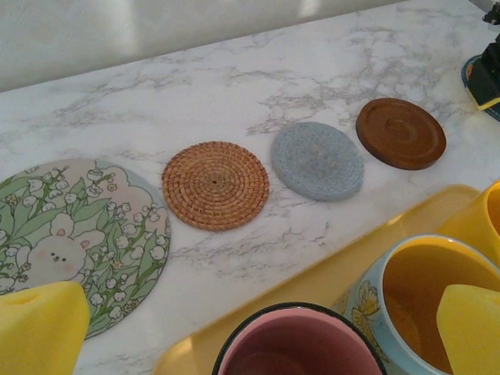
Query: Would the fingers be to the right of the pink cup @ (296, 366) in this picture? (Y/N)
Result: N.
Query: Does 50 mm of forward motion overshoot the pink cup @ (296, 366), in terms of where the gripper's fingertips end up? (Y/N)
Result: N.
